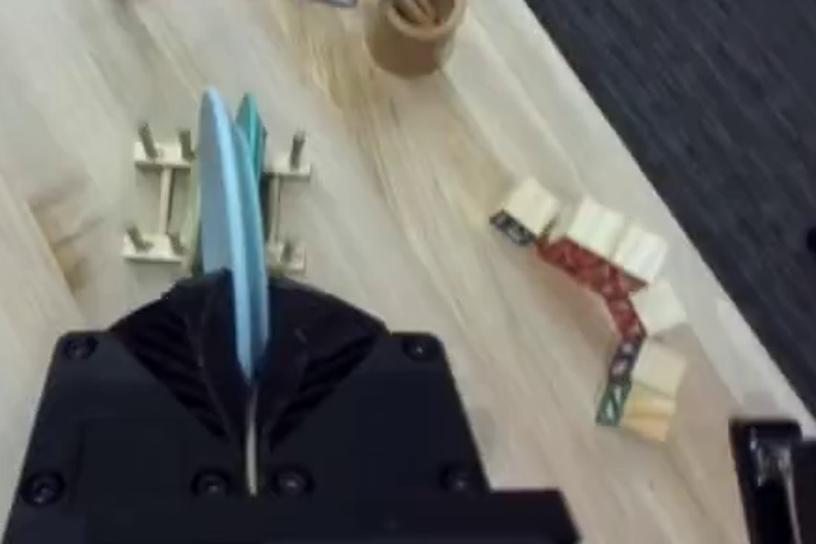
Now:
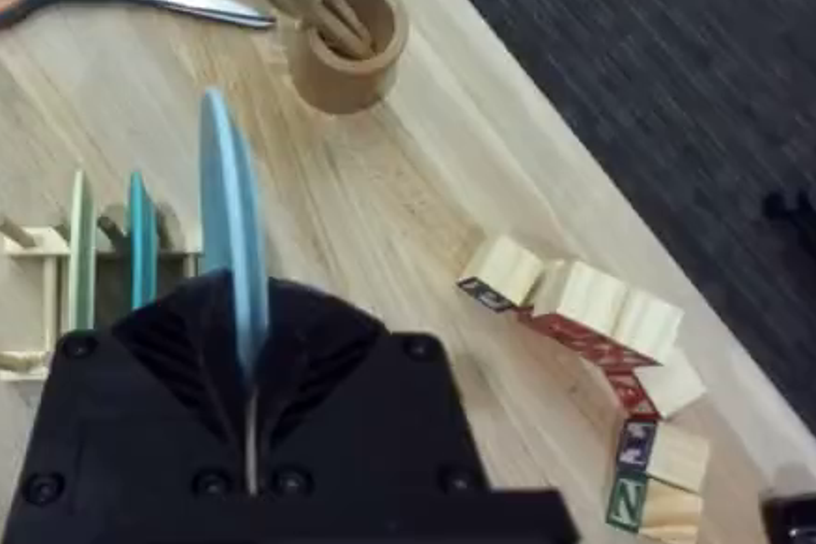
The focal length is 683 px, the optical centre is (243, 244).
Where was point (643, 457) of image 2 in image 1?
[630, 367]
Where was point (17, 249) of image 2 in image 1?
[144, 158]
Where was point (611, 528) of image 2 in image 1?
[598, 426]
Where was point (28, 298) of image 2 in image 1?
[149, 197]
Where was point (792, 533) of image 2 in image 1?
[752, 446]
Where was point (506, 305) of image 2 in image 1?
[528, 237]
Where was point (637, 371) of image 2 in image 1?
[632, 297]
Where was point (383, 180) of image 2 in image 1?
[435, 132]
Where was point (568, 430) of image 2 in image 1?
[571, 344]
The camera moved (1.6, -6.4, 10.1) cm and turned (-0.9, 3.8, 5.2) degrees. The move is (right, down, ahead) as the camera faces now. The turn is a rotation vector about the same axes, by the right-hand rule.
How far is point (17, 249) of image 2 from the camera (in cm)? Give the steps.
Same point in image 1: (144, 158)
Lens distortion: small
With the camera's turn undone = (144, 158) rotated by (0.9, -3.8, -5.2) degrees = (89, 158)
Disparity in y = 158 - 249 = -91 px
Pixels from centre = 158 - 244 = -86 px
Depth = (focal length * move down - pixels from centre * move ahead) / disparity = (683 * (-6.4) - (-86) * 10.1) / (-91) = (-4371.2 - (-868.6)) / (-91) = -3502.6 / (-91) = 38.5 cm
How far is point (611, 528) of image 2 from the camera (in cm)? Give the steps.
Same point in image 1: (598, 426)
Lens distortion: small
With the camera's turn undone = (598, 426) rotated by (0.9, -3.8, -5.2) degrees = (555, 379)
Disparity in y = 379 - 528 = -149 px
Pixels from centre = 379 - 244 = 135 px
Depth = (focal length * move down - pixels from centre * move ahead) / disparity = (683 * (-6.4) - 135 * 10.1) / (-149) = (-4371.2 - 1363.5) / (-149) = -5734.7 / (-149) = 38.5 cm
